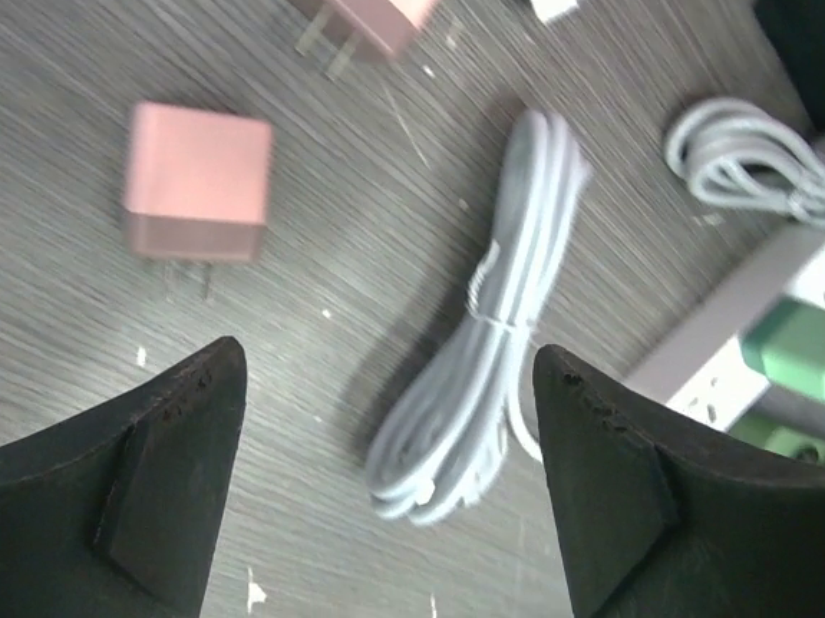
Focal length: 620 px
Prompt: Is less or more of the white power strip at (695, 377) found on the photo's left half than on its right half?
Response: Less.

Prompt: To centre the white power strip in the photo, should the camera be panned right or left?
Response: Right.

